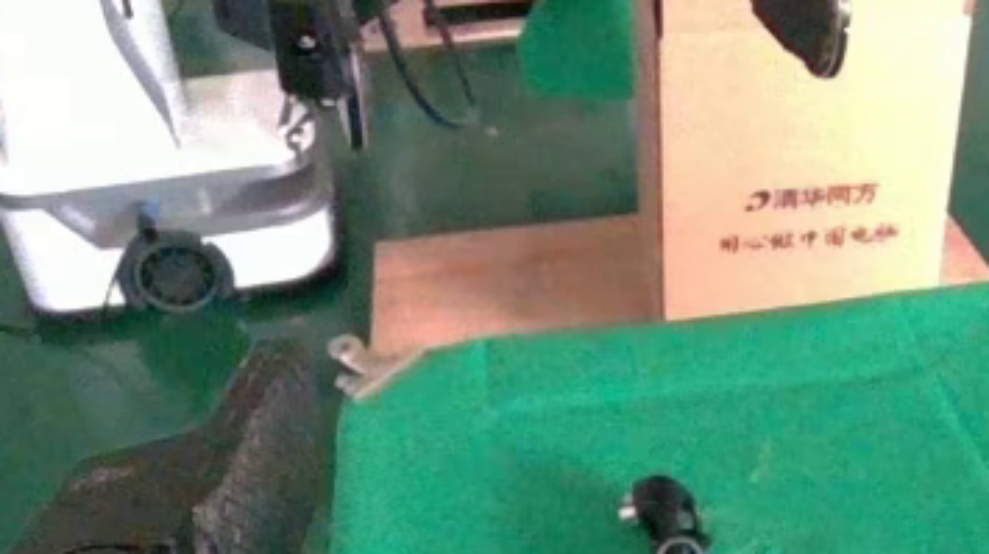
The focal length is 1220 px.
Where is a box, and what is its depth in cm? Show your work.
Location: (795, 173)
Edges: (639, 83), (962, 83)
Apparent span = 962 - 639 = 323 px
Actual span ≈ 41.5 cm
Depth = focal length · actual span / apparent span = 1220 · 41.5 / 323 = 156.7 cm
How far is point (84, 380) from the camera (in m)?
2.194
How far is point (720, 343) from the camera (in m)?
0.965
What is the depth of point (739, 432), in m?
0.875
